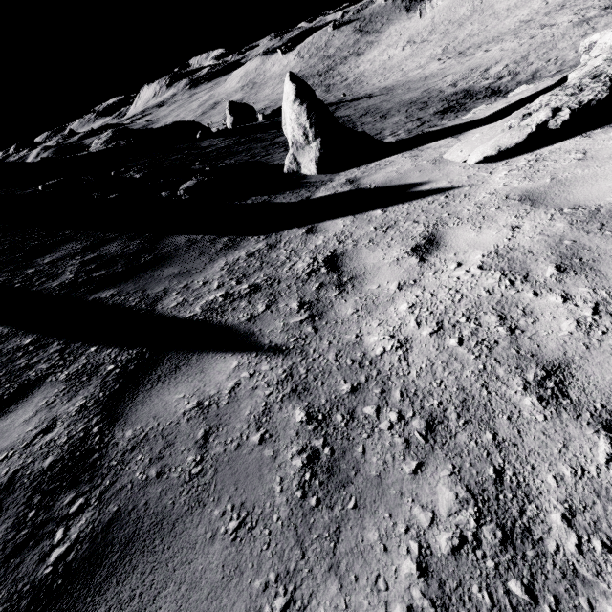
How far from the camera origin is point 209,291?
3691mm

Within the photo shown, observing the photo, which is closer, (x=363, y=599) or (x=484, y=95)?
(x=363, y=599)

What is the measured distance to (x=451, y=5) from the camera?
203 ft

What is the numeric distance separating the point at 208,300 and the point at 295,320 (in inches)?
48.1

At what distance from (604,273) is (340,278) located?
6.66 ft

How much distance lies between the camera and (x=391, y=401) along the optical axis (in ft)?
6.15

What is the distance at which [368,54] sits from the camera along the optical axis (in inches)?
3004

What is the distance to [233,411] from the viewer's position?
2.00 meters

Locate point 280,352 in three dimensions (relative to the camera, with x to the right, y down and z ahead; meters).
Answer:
(-0.20, 0.37, 2.44)

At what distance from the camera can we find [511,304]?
212 centimetres

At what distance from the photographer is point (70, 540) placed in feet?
4.92

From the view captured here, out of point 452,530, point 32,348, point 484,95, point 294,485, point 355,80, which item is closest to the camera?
point 452,530

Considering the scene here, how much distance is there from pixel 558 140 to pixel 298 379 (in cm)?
516

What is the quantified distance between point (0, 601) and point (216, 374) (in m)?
1.42

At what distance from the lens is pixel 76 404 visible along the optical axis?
2334mm

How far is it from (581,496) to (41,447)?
298cm

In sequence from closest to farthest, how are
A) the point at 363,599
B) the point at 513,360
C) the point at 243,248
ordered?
the point at 363,599, the point at 513,360, the point at 243,248

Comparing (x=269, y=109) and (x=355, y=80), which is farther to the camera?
(x=269, y=109)

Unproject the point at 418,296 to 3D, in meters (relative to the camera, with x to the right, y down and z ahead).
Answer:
(0.94, -0.08, 2.56)

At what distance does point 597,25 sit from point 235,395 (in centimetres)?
3300

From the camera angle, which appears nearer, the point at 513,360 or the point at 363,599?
the point at 363,599

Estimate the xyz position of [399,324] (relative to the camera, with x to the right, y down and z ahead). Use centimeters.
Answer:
(72, 14, 236)

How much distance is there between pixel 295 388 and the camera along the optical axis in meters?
2.08
